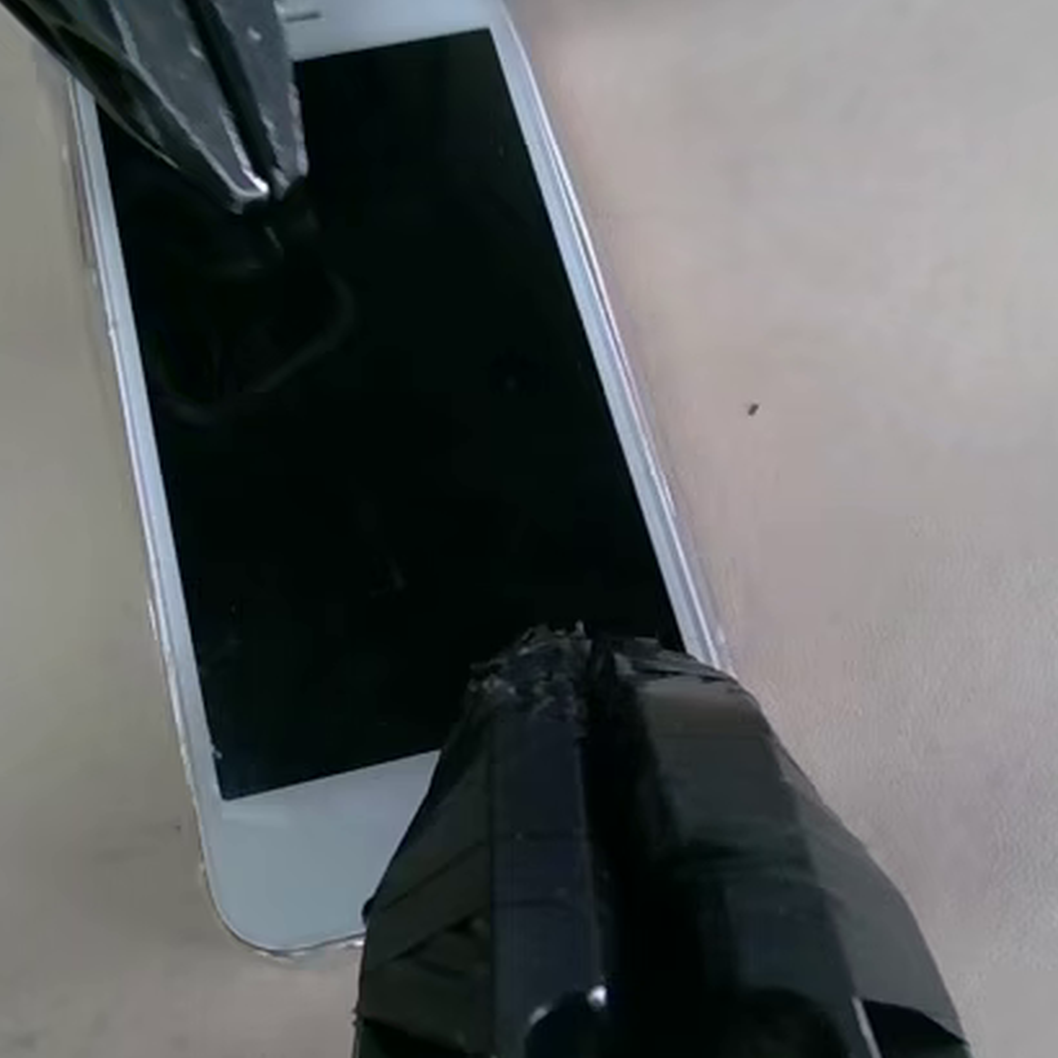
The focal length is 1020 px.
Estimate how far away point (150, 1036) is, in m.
0.110
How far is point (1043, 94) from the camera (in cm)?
15.1
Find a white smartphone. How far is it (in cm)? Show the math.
Pixel: (367, 599)
Edge pixels: (142, 519), (622, 360)
Size in pixels = √((622 - 142)² + (519 - 360)²) = 506 px
Actual size ≈ 6.0 cm
Depth = focal length · actual size / size in pixels = 1020 · 6.0 / 506 = 12.1 cm
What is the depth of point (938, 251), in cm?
14.3
